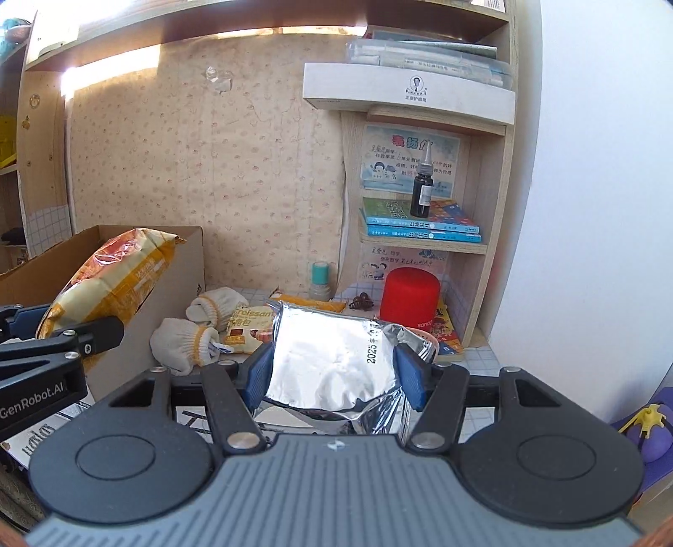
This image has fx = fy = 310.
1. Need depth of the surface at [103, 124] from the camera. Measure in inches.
16.7in
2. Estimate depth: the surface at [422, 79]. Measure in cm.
26.8cm
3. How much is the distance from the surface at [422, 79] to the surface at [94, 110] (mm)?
592mm
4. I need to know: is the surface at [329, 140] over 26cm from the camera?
yep
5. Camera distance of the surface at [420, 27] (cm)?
33.1cm
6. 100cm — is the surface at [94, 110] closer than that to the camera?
yep
